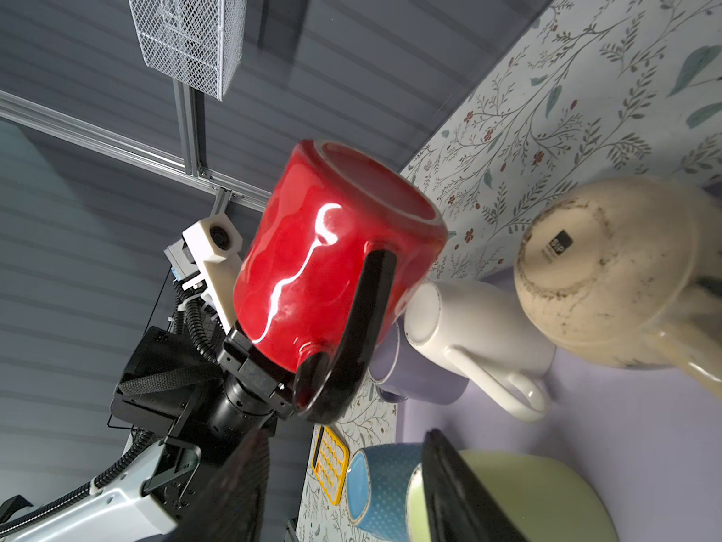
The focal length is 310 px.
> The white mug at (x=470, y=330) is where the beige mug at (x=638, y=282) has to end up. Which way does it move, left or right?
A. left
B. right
A. left
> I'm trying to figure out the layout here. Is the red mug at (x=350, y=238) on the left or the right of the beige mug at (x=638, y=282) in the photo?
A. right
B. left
B. left
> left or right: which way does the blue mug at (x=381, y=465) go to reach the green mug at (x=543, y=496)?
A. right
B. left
A. right
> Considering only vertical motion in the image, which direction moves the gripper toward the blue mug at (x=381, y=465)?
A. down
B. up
A. down
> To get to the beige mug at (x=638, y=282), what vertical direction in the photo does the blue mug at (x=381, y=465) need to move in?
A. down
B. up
B. up
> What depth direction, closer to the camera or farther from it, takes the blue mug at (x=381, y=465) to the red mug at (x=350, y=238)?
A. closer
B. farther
A. closer
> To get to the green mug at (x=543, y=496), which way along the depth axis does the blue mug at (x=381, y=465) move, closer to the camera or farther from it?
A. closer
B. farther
A. closer
